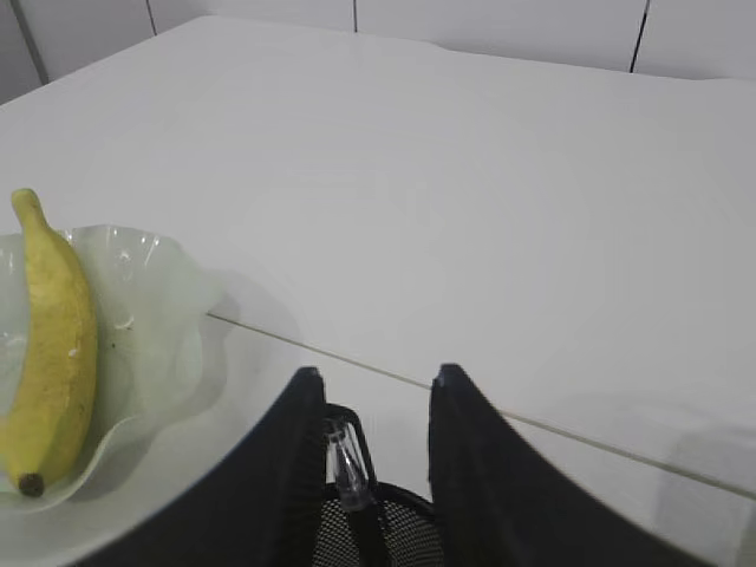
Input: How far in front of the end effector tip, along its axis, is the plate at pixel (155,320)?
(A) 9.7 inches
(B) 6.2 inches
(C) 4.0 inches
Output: A
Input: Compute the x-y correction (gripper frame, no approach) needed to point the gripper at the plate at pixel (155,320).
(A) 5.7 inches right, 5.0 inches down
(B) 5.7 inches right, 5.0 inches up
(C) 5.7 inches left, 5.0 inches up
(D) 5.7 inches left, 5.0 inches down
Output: D
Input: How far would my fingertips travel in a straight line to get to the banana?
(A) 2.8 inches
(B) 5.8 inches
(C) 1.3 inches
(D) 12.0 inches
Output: D
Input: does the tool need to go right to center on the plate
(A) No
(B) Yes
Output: A
